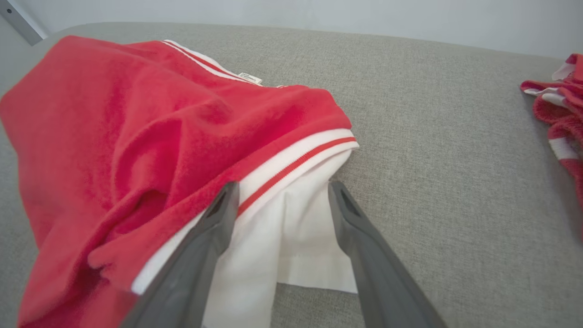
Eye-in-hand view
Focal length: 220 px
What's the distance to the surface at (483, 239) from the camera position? 4.9 inches
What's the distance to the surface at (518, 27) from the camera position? 12.7 inches
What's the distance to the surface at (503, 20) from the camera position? 12.7 inches
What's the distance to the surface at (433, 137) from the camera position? 6.5 inches
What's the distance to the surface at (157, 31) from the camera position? 12.5 inches
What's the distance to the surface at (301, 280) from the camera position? 4.8 inches
